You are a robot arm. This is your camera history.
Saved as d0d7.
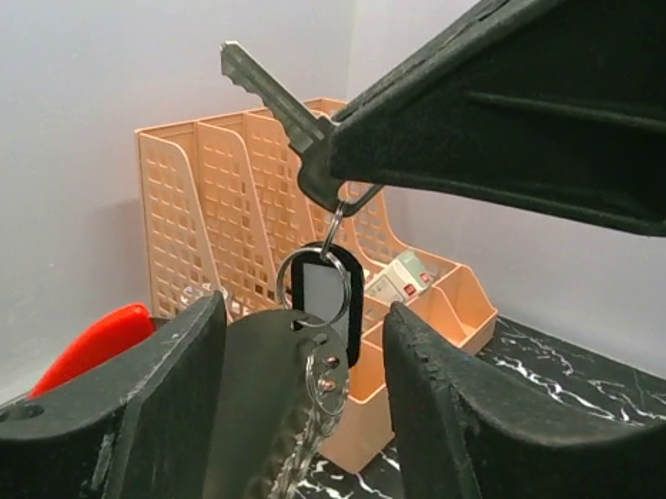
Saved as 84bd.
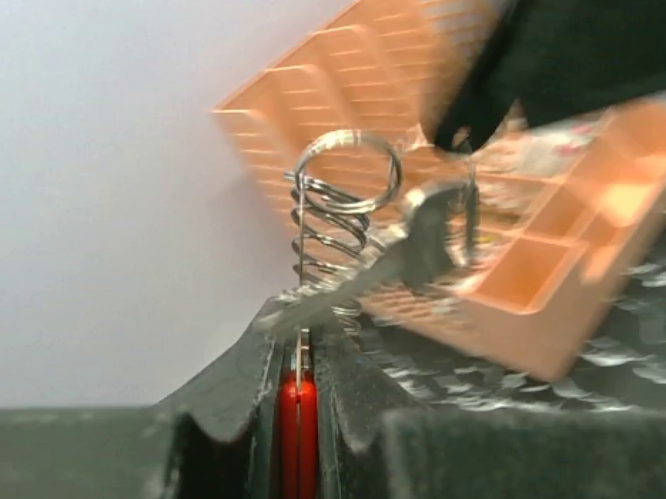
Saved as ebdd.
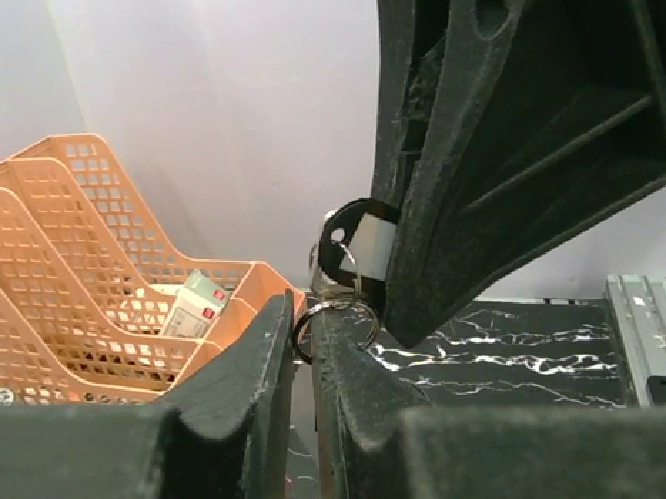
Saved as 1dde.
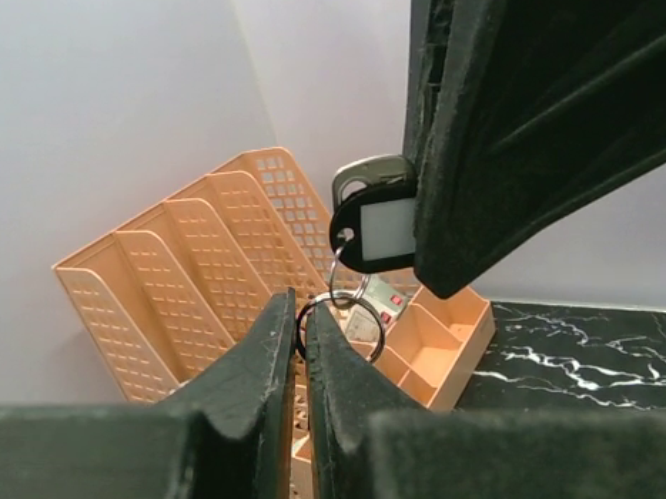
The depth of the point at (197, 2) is 77.6 cm.
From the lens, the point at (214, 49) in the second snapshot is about 63.3 cm away.
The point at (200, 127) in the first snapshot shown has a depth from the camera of 64.5 cm.
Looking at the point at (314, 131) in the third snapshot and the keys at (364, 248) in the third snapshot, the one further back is the point at (314, 131) in the third snapshot.
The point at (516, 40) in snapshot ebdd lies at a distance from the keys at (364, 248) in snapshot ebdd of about 5.6 cm.
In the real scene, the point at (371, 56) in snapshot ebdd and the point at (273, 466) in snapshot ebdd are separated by 64.9 cm, point to point.
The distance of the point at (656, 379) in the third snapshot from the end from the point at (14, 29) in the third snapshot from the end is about 63.9 cm.
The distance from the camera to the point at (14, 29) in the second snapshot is 50.7 cm.
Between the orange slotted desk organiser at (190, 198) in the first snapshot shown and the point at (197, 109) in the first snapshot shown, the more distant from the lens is the point at (197, 109) in the first snapshot shown.
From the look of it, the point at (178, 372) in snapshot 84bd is 66.8 cm from the camera.
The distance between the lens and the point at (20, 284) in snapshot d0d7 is 59.7 cm.
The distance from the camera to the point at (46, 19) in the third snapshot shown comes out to 74.2 cm.
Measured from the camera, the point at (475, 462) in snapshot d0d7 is 6.7 cm away.
